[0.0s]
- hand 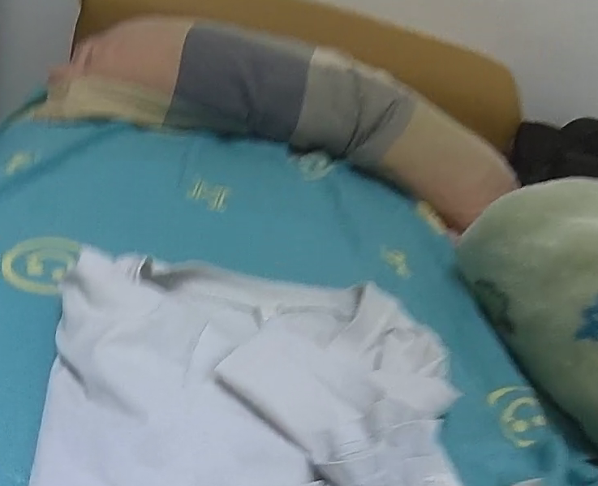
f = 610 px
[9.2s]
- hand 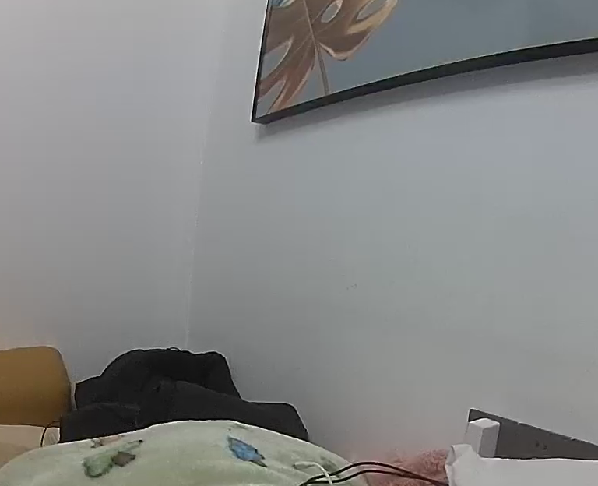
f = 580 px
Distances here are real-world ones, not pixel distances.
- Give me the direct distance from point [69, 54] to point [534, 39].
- 110.0 centimetres
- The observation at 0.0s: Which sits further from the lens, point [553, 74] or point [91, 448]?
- point [553, 74]
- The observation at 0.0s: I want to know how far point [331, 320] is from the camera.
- 43.3 centimetres
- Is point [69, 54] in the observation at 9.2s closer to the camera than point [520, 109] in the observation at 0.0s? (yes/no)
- no
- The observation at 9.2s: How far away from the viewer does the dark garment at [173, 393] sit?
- 90.3 centimetres
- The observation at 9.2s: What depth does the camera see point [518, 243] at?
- 71.0 centimetres
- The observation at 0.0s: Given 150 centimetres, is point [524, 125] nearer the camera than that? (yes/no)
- yes
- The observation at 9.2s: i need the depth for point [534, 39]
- 68.5 centimetres
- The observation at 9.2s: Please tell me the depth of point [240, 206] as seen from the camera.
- 129.4 centimetres
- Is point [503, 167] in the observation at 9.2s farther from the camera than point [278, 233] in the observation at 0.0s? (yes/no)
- yes
